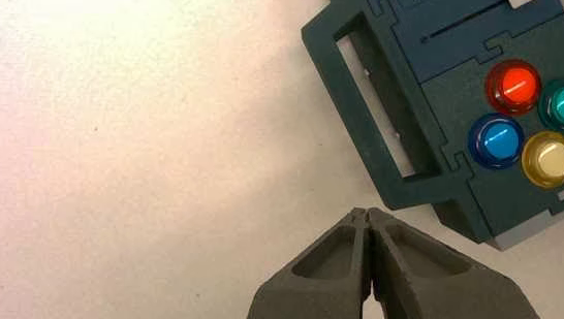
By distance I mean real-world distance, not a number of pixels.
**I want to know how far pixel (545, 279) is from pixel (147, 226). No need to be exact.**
31 centimetres

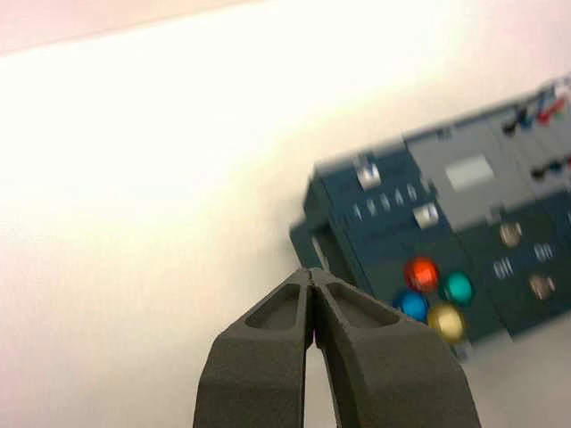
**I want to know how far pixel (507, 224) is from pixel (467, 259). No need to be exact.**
6 centimetres

